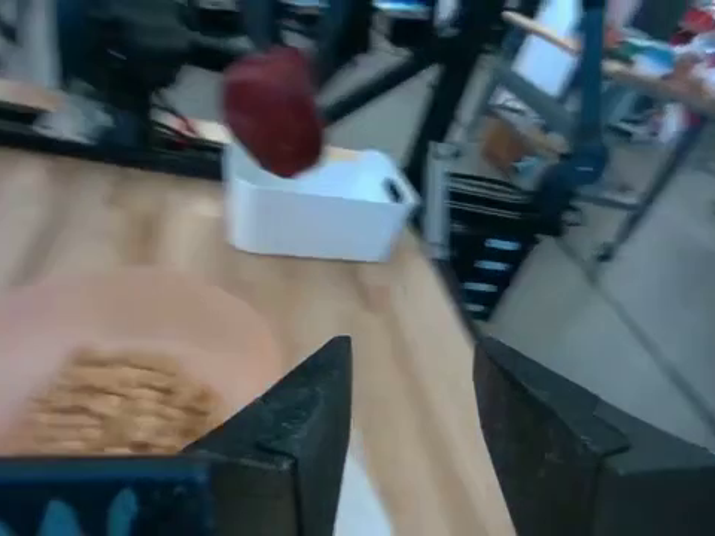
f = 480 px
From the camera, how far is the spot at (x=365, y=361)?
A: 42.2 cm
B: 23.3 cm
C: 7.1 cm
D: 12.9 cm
A
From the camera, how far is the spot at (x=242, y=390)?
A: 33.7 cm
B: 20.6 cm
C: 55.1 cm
A
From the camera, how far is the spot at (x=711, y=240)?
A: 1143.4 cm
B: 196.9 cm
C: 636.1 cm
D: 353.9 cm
D
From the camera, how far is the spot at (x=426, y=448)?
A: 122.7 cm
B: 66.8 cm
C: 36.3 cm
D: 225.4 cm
C
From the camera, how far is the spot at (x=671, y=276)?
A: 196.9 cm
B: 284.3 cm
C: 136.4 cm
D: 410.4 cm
B
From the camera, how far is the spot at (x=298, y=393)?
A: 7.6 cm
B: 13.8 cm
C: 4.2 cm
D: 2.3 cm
A
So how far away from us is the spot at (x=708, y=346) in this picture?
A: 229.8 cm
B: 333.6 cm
A
